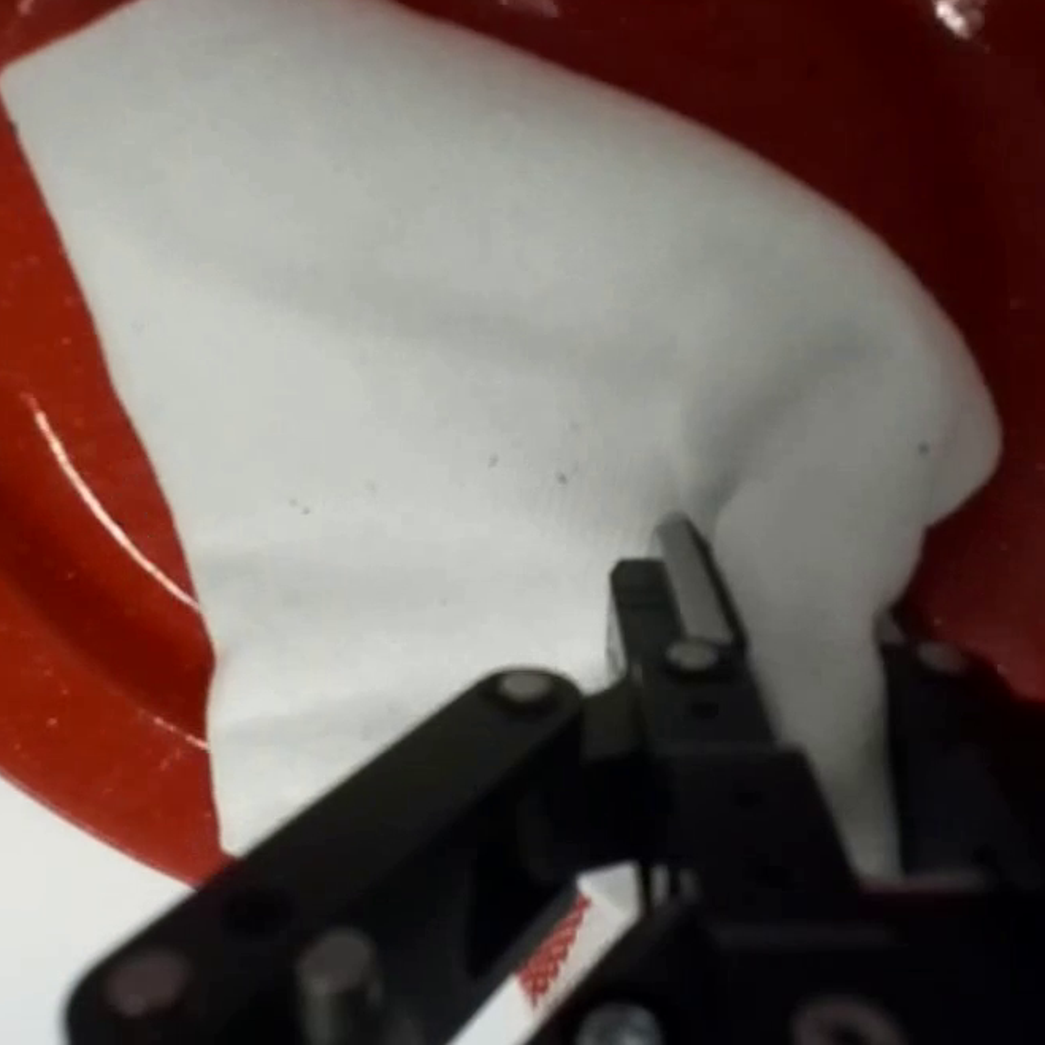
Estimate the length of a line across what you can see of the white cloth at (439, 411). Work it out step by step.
Real size ≈ 13.7 cm
Edge pixels: (126, 404), (995, 424)
Size in pixels = √((995 - 126)² + (424 - 404)²) = 869 px
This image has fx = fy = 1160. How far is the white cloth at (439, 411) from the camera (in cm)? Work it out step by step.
Depth = focal length × real size / size in pixels = 1160 × 13.7 / 869 = 18.3 cm
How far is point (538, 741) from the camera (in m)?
0.111
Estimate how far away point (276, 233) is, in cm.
17.7
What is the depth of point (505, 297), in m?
0.171
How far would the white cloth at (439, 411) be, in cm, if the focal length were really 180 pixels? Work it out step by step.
Depth = focal length × real size / size in pixels = 180 × 13.7 / 869 = 2.8 cm
